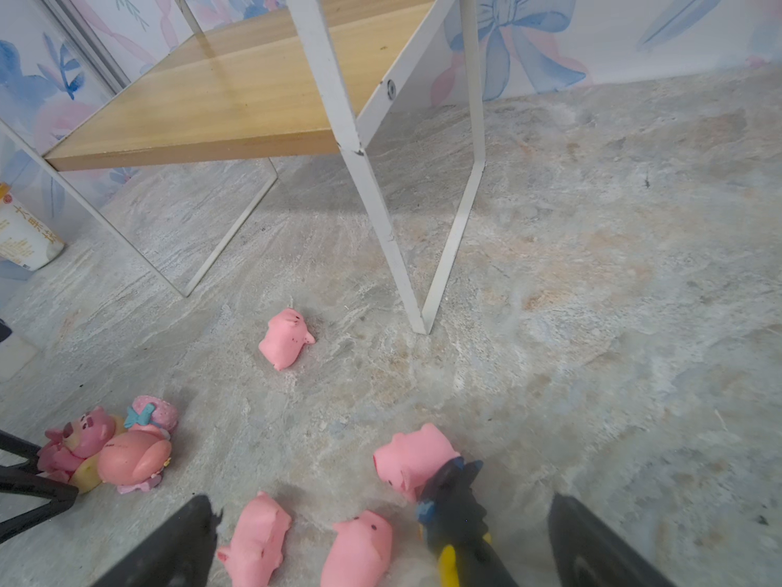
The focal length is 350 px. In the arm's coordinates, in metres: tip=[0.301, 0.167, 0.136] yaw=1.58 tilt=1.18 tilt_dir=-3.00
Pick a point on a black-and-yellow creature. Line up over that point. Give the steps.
Black-and-yellow creature: pixel (455, 528)
Going straight down, the gripper lands at: (443, 562)
Error right in the picture ~ 0.007 m
Error up in the picture ~ 0.013 m
Picture right, in the arm's axes = (cos(yaw), sin(yaw)) = (cos(1.58), sin(1.58)) = (-0.009, 1.000)
Picture up, in the arm's axes = (-sin(yaw), cos(yaw)) = (-1.000, -0.009)
Move = error right * picture right + error up * picture up = 0.007 * (-0.009, 1.000) + 0.013 * (-1.000, -0.009) = (-0.013, 0.007) m
Target = tip + move = (0.301, 0.167) + (-0.013, 0.007) = (0.288, 0.174) m
Distance to move = sqrt((-0.013)**2 + 0.007**2) = 0.015 m
Lined up already (within 0.02 m)? 0.015 < 0.02, so yes
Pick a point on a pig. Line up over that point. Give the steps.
Pig: pixel (254, 544)
Going straight down, the gripper lands at: (443, 562)
Error right in the picture ~ -0.108 m
Error up in the picture ~ 0.012 m
Picture right, in the arm's axes = (cos(yaw), sin(yaw)) = (cos(1.58), sin(1.58)) = (-0.009, 1.000)
Picture up, in the arm's axes = (-sin(yaw), cos(yaw)) = (-1.000, -0.009)
Move = error right * picture right + error up * picture up = -0.108 * (-0.009, 1.000) + 0.012 * (-1.000, -0.009) = (-0.011, -0.108) m
Target = tip + move = (0.301, 0.167) + (-0.011, -0.108) = (0.290, 0.059) m
Distance to move = sqrt((-0.011)**2 + (-0.108)**2) = 0.109 m
Lined up already (within 0.02 m)? 0.109 >= 0.02, so no
